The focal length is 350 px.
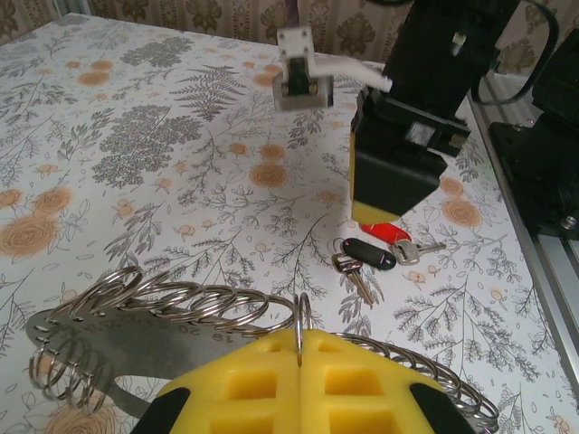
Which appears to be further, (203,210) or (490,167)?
(490,167)

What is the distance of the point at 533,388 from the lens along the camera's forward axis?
242mm

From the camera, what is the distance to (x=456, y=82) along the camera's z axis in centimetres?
21.2

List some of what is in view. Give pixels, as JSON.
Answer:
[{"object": "keyring", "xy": [173, 303]}]

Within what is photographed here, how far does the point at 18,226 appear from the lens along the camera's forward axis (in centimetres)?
29.7

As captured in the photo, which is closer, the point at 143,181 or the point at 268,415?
the point at 268,415

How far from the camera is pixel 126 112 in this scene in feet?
1.41

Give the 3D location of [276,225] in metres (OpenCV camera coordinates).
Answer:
(-0.015, 0.007, 0.325)

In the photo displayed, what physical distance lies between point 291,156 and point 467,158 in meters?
0.22

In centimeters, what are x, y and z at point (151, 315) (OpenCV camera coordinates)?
(-4.1, 2.8, 10.2)

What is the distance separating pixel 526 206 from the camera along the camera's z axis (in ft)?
1.20

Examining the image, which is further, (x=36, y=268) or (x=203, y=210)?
(x=203, y=210)

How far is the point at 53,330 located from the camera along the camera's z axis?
112 mm

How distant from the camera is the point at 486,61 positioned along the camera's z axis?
20.8 cm

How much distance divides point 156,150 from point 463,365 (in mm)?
351

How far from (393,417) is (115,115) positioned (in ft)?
1.51

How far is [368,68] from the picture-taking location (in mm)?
218

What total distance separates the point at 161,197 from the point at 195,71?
10.60 inches
